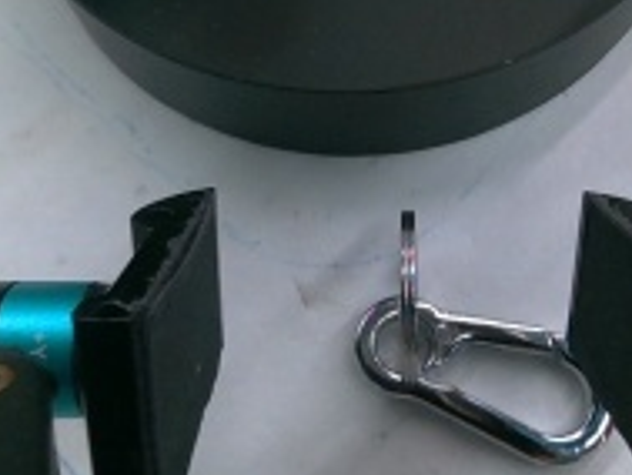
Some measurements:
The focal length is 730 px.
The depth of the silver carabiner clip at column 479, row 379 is 13.8 cm.
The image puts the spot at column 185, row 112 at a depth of 15.5 cm.
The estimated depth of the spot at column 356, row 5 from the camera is 16.2 cm.
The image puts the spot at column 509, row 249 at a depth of 14.5 cm.
